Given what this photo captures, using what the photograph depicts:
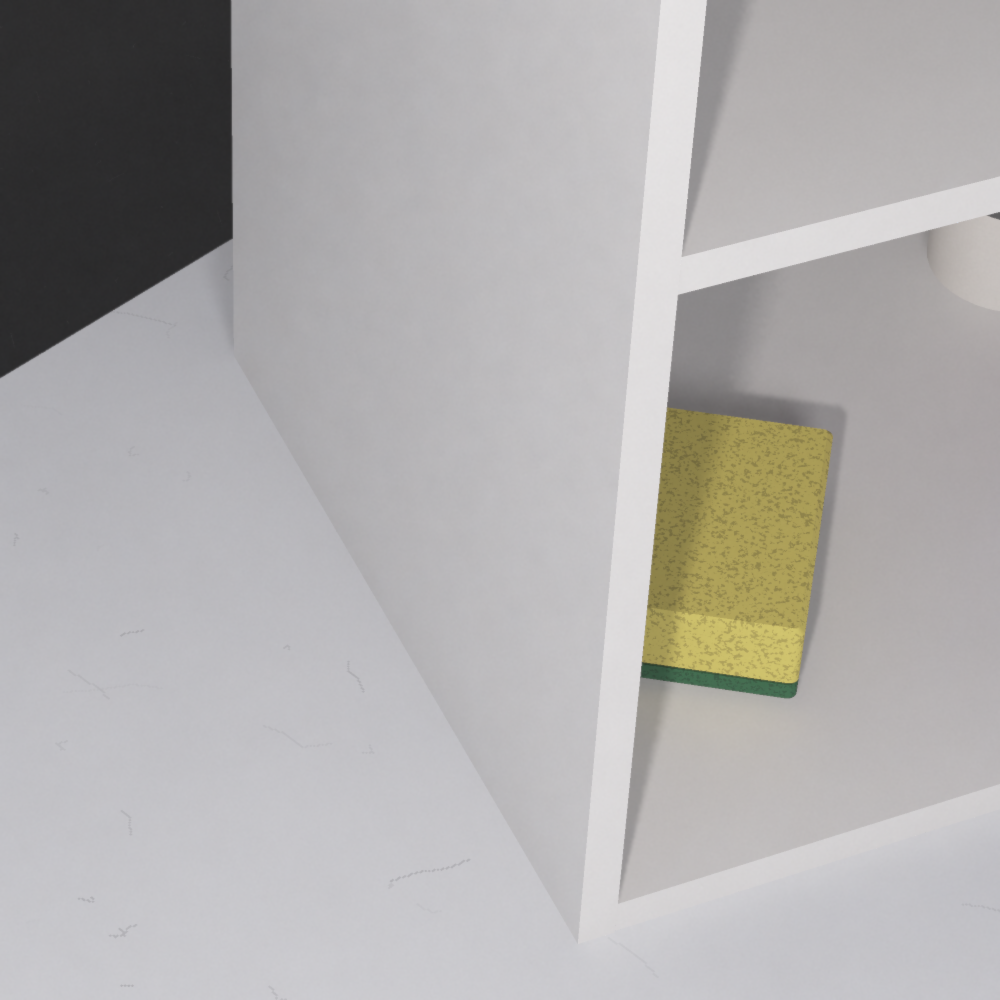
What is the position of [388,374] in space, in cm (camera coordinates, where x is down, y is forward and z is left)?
(-3.9, 115.5, 3.4)

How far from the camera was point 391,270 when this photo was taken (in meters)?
1.127

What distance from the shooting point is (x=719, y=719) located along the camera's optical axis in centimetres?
117.7

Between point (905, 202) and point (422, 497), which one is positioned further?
point (422, 497)

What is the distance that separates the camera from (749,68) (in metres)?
1.009

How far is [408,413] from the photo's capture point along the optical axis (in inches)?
45.14

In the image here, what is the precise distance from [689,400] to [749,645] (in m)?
0.142

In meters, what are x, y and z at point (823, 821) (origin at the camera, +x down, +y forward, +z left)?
(0.098, 1.148, -0.099)

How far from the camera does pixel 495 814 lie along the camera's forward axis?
1.161 m

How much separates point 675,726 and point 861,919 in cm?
8.7

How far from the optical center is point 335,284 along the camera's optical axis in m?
1.182

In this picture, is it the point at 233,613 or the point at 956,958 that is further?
the point at 233,613

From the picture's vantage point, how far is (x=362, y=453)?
120.1cm

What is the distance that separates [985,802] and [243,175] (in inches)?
12.63

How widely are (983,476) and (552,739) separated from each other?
236 mm

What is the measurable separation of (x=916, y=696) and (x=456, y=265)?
0.744 feet

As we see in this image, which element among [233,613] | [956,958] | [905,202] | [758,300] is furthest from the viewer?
[758,300]

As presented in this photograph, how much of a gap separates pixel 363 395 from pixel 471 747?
0.381 feet

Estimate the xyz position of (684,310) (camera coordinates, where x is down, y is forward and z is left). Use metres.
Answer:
(-0.067, 1.322, -0.065)

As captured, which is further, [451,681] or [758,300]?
[758,300]

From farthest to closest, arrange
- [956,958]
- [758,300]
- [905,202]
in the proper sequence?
1. [758,300]
2. [956,958]
3. [905,202]

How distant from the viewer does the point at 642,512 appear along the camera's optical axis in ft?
3.304

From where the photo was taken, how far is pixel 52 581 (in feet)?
4.026
